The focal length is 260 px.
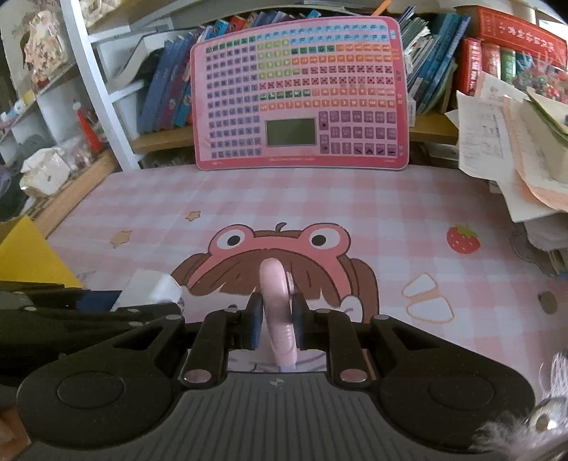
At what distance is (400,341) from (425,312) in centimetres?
13.1

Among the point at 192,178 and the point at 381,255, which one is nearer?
the point at 381,255

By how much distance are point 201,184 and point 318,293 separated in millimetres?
248

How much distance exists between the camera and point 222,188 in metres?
0.350

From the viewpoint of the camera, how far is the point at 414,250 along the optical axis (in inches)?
8.57

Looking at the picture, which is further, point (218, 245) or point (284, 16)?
point (284, 16)

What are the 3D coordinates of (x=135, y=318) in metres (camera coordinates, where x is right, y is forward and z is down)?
(-0.073, 0.119, 0.043)

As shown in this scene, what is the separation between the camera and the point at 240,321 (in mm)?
93

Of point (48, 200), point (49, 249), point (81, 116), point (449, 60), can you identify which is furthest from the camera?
point (81, 116)

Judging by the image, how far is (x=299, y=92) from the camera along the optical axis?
1.033ft

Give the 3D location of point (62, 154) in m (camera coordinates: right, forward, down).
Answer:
(-0.482, 0.437, -0.185)

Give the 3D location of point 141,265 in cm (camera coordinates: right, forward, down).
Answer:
(-15.0, 27.0, 3.3)

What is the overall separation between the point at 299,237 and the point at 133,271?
18.6 centimetres

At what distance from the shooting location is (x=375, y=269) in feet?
0.698

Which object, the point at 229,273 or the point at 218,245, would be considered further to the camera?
the point at 218,245

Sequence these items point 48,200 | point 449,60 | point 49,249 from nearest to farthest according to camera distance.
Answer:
point 49,249 < point 449,60 < point 48,200

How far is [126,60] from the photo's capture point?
0.433 metres

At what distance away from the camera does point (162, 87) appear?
436 mm

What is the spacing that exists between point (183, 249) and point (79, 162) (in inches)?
17.98

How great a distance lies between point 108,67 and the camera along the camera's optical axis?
38.9cm

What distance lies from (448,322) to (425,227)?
105mm

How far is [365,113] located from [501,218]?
0.693ft

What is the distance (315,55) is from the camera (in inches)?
11.38
